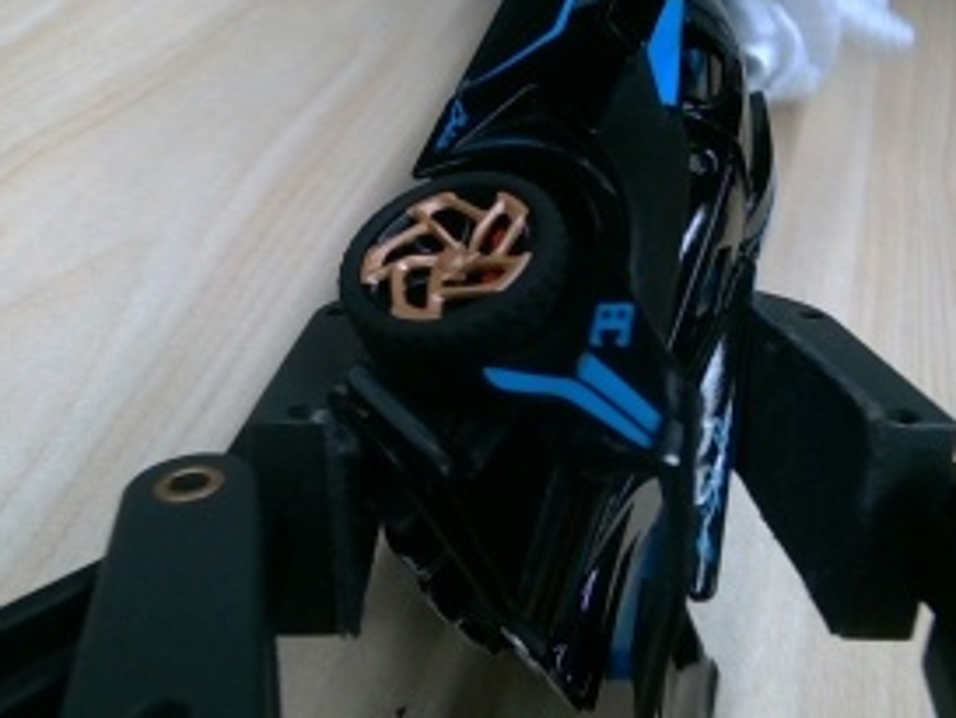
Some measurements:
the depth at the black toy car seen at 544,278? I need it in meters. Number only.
0.077
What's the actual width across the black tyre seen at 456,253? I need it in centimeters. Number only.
2.4
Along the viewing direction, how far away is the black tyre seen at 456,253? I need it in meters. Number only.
0.081
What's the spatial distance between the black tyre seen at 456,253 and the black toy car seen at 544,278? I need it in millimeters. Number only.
10
